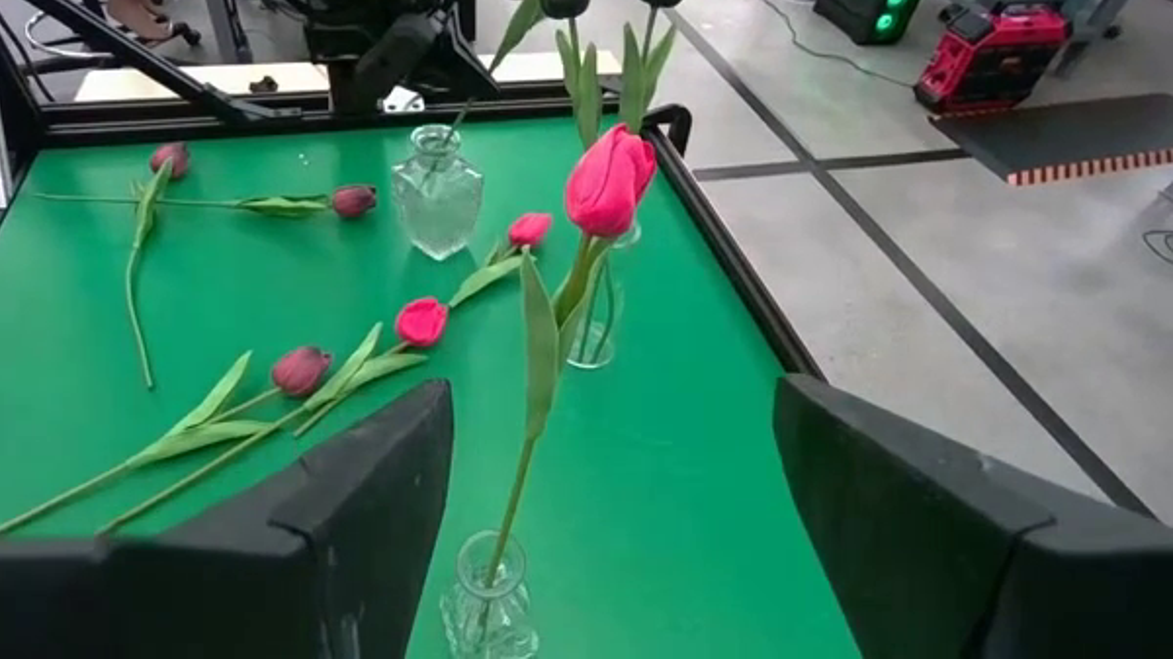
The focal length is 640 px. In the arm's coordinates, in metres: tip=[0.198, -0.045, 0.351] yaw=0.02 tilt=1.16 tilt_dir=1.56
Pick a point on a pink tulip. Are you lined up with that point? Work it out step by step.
Pink tulip: pixel (610, 178)
Spot straight below the gripper: below the picture
Error right in the picture ≈ 0.019 m
Error up in the picture ≈ 0.149 m
Picture right, in the arm's axes = (cos(yaw), sin(yaw)) = (cos(0.02), sin(0.02)) = (1.000, 0.020)
Picture up, in the arm's axes = (-sin(yaw), cos(yaw)) = (-0.020, 1.000)
Move = error right × picture right + error up × picture up = 0.019 × (1.000, 0.020) + 0.149 × (-0.020, 1.000) = (0.016, 0.149) m
Goal = tip + move = (0.198, -0.045) + (0.016, 0.149) = (0.214, 0.104) m
Distance to move = √(0.016² + 0.149²) = 0.150 m
Lined up (within 0.02 m)? 0.150 ≥ 0.02, so no
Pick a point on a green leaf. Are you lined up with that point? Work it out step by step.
Green leaf: pixel (536, 306)
Spot straight below the gripper: below the picture
Error right in the picture ≈ -0.006 m
Error up in the picture ≈ 0.134 m
Picture right, in the arm's axes = (cos(yaw), sin(yaw)) = (cos(0.02), sin(0.02)) = (1.000, 0.020)
Picture up, in the arm's axes = (-sin(yaw), cos(yaw)) = (-0.020, 1.000)
Move = error right × picture right + error up × picture up = -0.006 × (1.000, 0.020) + 0.134 × (-0.020, 1.000) = (-0.009, 0.134) m
Goal = tip + move = (0.198, -0.045) + (-0.009, 0.134) = (0.189, 0.089) m
Distance to move = √((-0.009)² + 0.134²) = 0.134 m
Lined up (within 0.02 m)? 0.134 ≥ 0.02, so no
